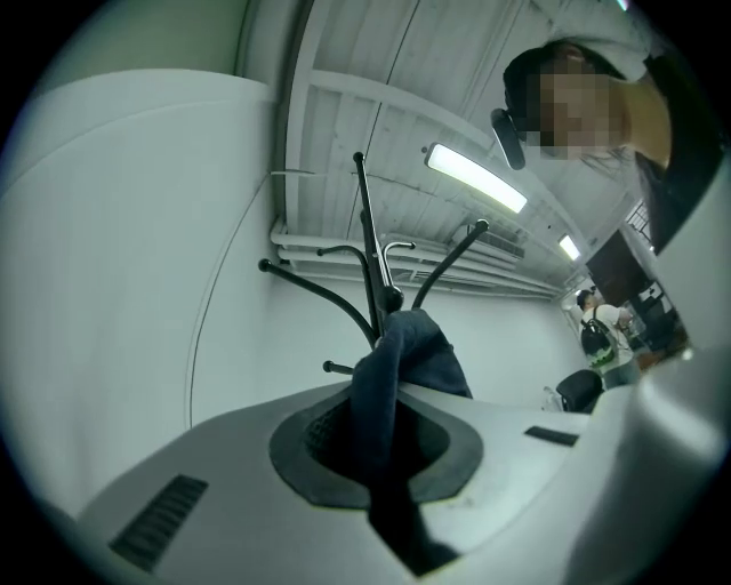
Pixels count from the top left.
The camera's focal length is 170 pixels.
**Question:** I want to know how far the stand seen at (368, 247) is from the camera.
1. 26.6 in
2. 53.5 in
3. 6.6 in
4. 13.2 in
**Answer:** 4. 13.2 in

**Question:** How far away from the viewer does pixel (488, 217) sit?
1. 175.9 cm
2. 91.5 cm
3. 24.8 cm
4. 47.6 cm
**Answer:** 1. 175.9 cm

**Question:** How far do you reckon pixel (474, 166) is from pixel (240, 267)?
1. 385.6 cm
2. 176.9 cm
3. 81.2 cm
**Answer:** 2. 176.9 cm

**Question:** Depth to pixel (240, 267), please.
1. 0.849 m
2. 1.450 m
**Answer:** 1. 0.849 m

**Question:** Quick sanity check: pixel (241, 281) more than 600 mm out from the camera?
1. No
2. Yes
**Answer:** 2. Yes

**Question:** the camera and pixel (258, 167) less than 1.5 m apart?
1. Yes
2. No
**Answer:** 1. Yes

